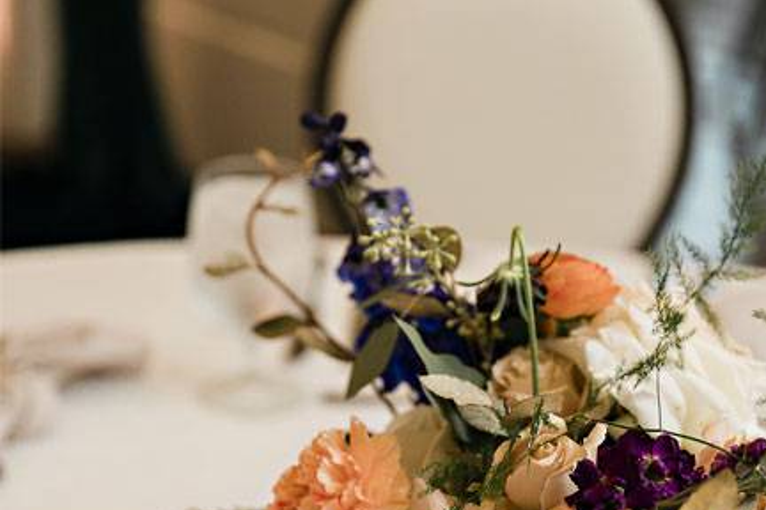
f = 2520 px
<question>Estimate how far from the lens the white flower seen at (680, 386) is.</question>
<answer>about 39.7 inches</answer>
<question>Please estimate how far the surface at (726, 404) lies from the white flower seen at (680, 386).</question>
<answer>about 0.8 inches</answer>
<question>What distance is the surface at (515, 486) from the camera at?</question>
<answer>about 37.6 inches</answer>
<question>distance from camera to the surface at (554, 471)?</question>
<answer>about 37.1 inches</answer>
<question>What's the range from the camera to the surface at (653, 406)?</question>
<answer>about 39.4 inches</answer>
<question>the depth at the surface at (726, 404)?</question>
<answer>about 39.8 inches</answer>
